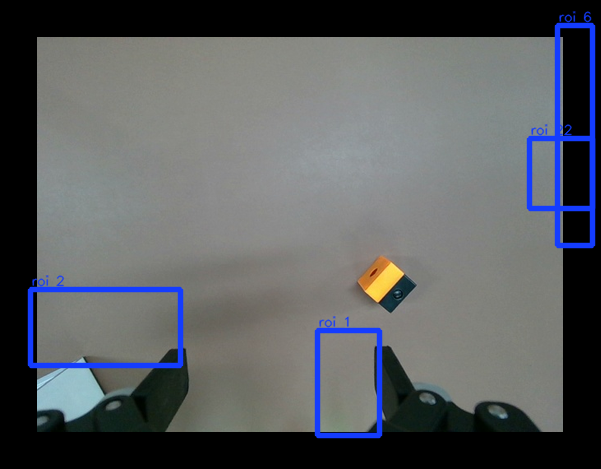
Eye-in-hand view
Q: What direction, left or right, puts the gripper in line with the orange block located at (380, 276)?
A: My answer: right.
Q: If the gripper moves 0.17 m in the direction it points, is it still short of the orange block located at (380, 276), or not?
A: Yep
